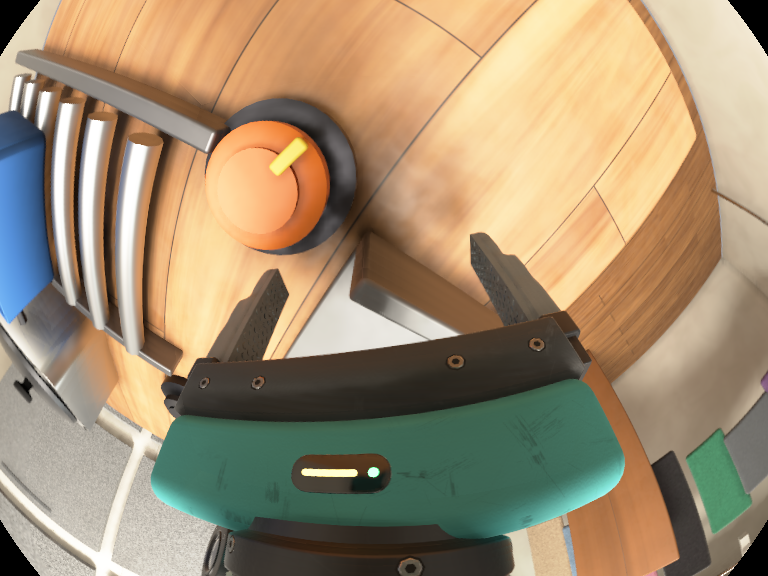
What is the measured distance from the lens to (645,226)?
97.9 centimetres

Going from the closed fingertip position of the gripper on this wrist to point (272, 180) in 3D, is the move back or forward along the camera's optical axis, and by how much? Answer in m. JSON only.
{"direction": "back", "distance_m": 0.030}

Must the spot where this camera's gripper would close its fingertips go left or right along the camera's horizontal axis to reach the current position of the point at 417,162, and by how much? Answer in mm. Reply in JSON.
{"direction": "right", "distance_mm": 27}

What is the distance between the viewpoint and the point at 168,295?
0.693ft

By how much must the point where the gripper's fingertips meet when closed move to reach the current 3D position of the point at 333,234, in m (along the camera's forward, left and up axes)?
(0.033, 0.029, 0.024)

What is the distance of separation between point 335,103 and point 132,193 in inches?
5.87

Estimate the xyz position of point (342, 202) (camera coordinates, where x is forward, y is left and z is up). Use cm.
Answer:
(15.6, 2.5, 5.2)

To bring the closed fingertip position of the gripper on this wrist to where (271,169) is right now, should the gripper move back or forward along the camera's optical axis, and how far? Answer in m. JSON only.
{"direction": "back", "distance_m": 0.036}

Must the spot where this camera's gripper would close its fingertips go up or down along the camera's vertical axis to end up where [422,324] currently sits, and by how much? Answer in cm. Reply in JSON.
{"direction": "down", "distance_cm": 3.3}

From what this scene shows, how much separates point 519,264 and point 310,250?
0.14m

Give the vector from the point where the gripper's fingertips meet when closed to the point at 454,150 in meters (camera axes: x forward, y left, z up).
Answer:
(0.001, -0.051, 0.074)

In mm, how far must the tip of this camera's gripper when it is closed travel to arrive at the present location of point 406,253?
49

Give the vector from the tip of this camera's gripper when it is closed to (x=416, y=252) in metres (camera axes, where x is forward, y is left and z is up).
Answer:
(0.042, -0.030, 0.013)

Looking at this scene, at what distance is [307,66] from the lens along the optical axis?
0.394ft

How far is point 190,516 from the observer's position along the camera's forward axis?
2.229 ft

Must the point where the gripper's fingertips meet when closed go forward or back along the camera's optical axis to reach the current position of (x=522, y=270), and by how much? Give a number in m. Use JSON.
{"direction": "back", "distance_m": 0.048}

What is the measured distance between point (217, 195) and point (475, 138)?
0.526ft

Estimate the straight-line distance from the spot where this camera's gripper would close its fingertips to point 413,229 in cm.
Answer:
5.0

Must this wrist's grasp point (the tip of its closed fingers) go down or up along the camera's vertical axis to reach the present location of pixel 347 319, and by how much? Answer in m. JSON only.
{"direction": "down", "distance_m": 0.039}

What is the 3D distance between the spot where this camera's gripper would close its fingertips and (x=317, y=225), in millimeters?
46
